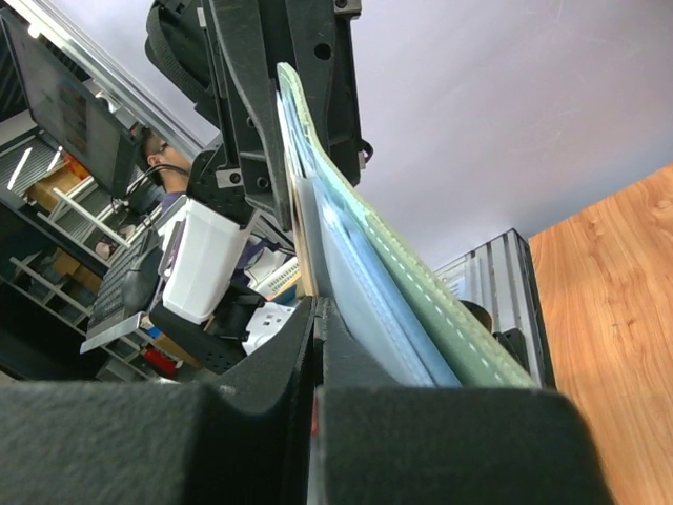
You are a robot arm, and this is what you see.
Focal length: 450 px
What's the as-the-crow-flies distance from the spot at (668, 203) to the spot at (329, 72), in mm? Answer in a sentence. In the real scene, the spot at (668, 203) and the spot at (329, 72) are separated by 506 millimetres, point to point.
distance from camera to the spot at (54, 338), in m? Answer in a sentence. Seen from the camera, the spot at (54, 338) lies at a depth of 3.873 metres.
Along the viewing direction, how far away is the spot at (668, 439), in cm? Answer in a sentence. The distance from the camera to the spot at (668, 439) is 36.0 centimetres.
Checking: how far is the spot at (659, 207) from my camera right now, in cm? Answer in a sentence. The distance between the lens and the spot at (659, 207) is 52.5 centimetres.
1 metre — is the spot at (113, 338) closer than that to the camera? Yes.
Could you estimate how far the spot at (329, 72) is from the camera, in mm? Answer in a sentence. Looking through the camera, the spot at (329, 72) is about 193 millimetres away.
